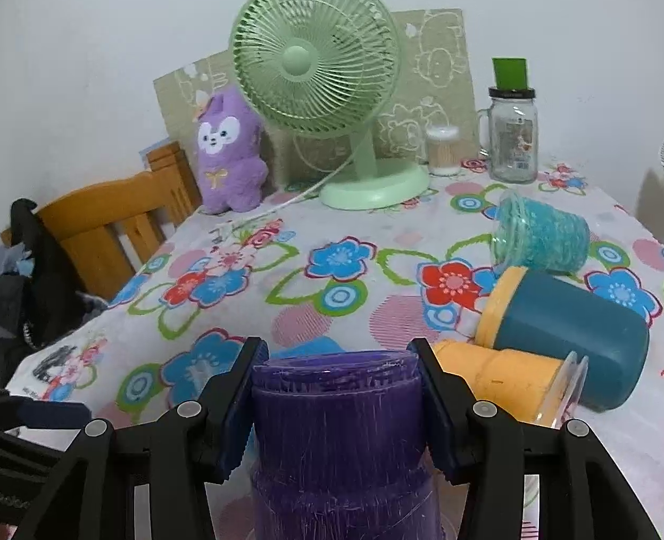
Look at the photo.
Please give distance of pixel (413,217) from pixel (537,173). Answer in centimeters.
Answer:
22.6 centimeters
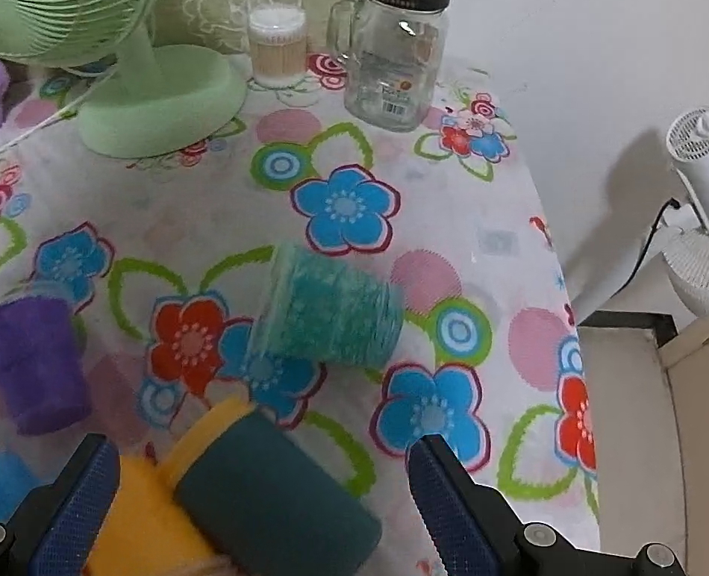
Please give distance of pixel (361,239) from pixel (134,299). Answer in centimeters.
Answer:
17.2 centimeters
